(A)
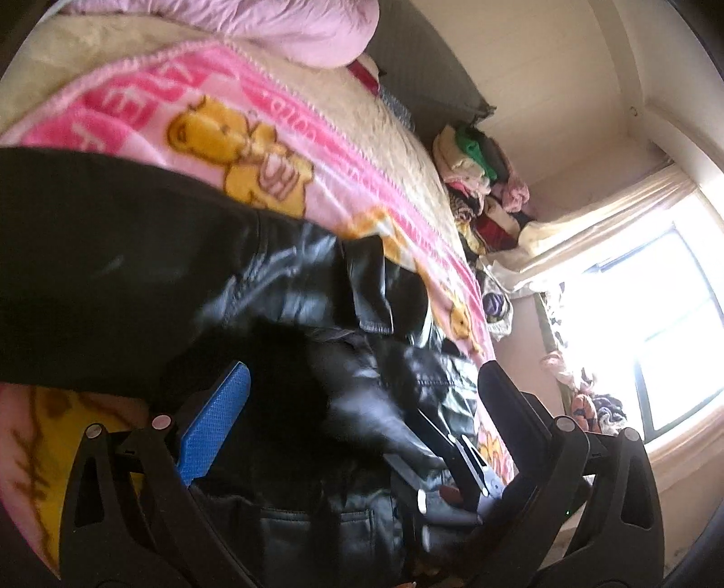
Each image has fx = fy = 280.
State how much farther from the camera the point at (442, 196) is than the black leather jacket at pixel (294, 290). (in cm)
103.8
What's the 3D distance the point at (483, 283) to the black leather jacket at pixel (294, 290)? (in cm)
170.5
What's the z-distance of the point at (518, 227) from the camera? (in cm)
182.6
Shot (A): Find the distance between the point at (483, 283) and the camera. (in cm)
171.3
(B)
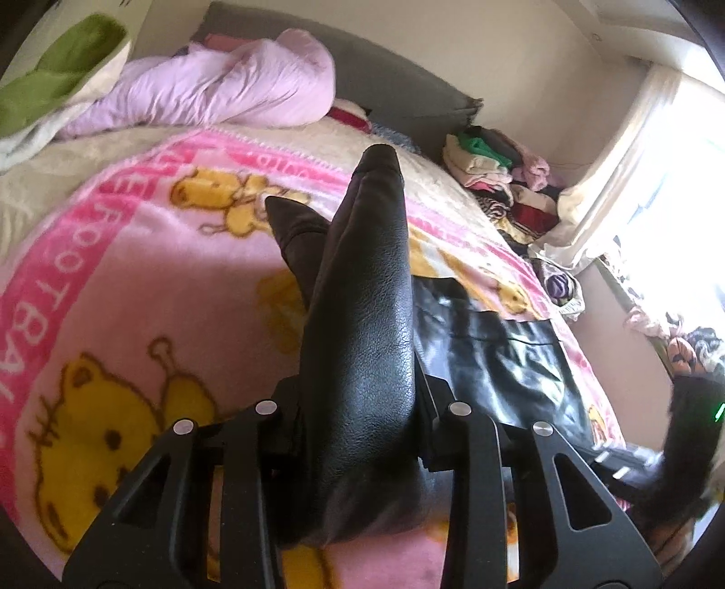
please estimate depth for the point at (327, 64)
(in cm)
81.4
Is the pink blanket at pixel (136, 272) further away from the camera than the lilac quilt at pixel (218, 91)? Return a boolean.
false
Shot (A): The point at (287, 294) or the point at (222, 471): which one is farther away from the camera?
point at (287, 294)
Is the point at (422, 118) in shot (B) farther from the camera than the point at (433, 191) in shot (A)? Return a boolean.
true
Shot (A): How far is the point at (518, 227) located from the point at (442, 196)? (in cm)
94.9
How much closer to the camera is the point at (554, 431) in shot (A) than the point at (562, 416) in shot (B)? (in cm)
19.1
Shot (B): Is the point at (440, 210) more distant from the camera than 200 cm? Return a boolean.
false
